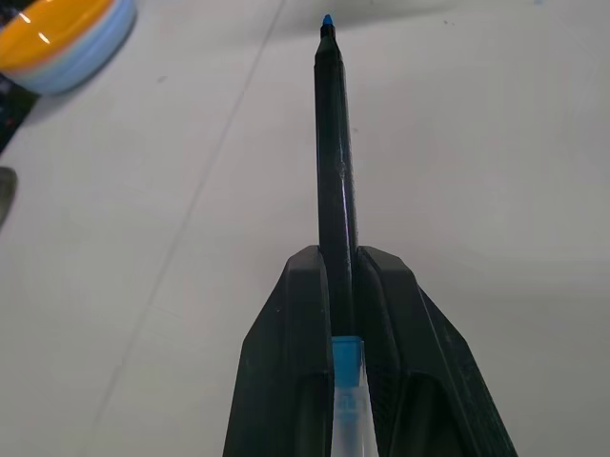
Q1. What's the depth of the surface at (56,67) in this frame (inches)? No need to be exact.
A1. Roughly 17 in.

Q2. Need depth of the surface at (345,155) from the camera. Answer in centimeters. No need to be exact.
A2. Close to 11 cm.

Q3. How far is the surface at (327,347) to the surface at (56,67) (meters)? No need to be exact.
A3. ~0.51 m

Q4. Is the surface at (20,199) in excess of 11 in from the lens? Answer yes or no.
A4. Yes

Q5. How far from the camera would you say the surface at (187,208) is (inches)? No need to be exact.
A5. I'd say 11 in.

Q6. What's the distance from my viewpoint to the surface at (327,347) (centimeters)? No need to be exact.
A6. It's about 6 cm away.

